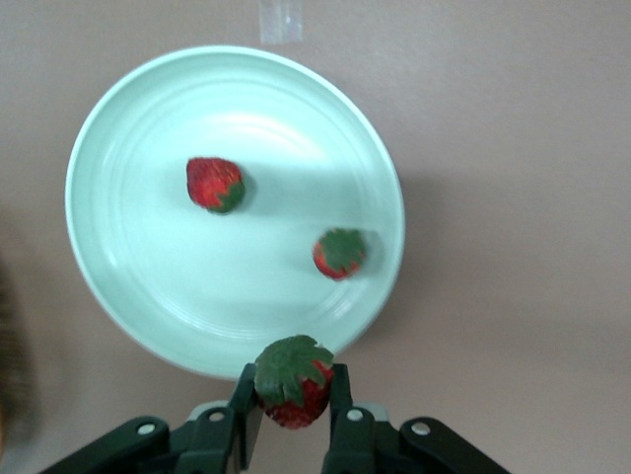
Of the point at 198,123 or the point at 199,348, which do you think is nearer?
the point at 198,123

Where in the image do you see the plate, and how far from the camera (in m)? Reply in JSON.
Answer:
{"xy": [108, 286], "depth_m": 0.242}

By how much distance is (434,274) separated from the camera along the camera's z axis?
9.93 inches

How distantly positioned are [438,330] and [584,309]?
97 millimetres

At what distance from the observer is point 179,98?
220 mm

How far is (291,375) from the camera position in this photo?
136 mm

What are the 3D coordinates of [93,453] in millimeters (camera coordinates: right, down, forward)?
(-58, 55, 98)

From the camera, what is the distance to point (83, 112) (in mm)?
236

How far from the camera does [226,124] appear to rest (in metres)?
0.227

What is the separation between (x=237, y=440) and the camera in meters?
0.120

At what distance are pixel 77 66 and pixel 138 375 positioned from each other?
8.50 inches

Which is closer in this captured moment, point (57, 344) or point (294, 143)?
point (294, 143)

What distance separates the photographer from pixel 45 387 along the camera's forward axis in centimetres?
29.6

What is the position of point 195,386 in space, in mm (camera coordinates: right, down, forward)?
(-93, 110, 288)

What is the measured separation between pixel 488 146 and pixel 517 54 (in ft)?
0.168

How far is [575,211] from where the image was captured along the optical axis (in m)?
0.236

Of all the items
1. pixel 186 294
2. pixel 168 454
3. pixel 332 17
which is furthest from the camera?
pixel 186 294

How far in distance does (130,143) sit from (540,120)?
243 mm
